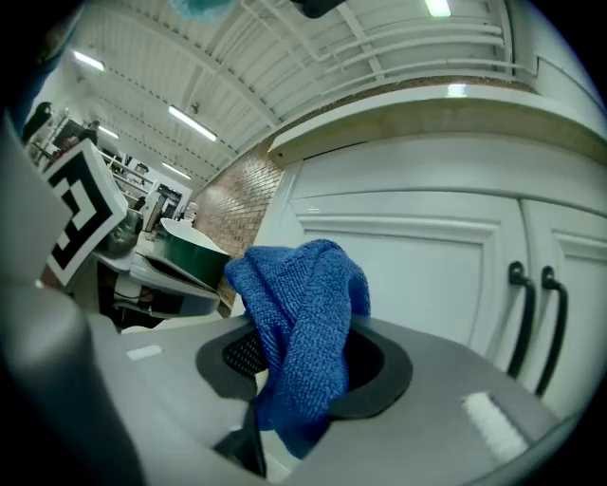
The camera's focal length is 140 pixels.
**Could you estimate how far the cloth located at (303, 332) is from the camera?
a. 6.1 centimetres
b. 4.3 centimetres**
a.

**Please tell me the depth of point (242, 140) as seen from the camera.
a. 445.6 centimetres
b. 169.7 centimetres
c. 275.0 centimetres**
c.

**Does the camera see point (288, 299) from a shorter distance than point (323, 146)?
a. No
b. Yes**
b.

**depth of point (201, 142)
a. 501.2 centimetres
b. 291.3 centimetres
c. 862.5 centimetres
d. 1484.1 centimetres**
b.

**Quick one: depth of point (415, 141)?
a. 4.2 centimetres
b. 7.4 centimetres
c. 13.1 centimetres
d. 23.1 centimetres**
c.

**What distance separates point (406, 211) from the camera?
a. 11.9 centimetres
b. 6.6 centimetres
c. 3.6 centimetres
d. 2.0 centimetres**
a.

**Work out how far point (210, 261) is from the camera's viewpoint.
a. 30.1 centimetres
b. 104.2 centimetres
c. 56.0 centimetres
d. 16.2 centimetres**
b.

